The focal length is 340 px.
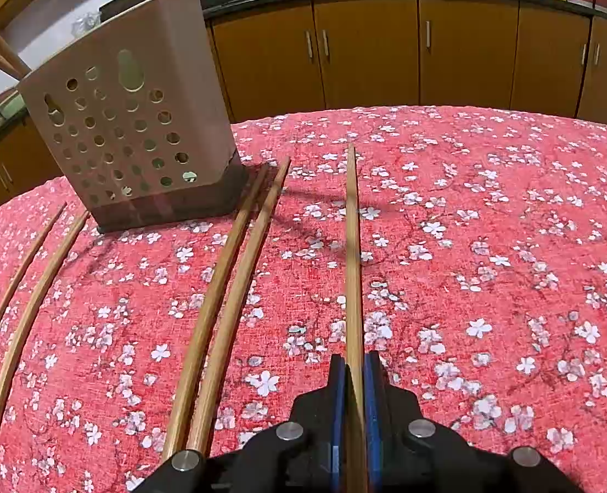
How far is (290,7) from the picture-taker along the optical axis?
3.298 ft

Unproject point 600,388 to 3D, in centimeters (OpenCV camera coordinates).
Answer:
(12.0, 5.6, 8.9)

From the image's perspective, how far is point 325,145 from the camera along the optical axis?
10.34 inches

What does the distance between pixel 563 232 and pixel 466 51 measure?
1.265 metres

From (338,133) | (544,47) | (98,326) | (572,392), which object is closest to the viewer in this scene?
(572,392)

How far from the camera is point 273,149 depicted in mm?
272

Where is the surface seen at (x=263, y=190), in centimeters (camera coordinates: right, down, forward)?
(-2.8, -3.9, 23.0)

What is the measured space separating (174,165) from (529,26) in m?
1.453

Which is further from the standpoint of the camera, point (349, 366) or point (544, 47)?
point (544, 47)

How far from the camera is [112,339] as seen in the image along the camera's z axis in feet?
0.529

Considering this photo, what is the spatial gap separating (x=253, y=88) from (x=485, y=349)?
1.334m

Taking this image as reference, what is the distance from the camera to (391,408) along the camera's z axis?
84mm

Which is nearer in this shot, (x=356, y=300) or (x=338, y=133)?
(x=356, y=300)

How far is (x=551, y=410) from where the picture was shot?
91mm

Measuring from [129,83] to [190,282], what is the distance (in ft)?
0.388

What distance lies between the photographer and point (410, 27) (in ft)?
3.355

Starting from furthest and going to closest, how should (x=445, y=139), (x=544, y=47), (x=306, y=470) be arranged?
(x=544, y=47) > (x=445, y=139) > (x=306, y=470)

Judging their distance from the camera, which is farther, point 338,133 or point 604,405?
point 338,133

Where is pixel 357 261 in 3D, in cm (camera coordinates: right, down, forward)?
(2.6, 0.7, 16.6)

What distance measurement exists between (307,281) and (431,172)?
0.118 meters

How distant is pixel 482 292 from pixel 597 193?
147 millimetres

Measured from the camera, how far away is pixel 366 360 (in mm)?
110

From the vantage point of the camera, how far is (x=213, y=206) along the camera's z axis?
0.713 feet
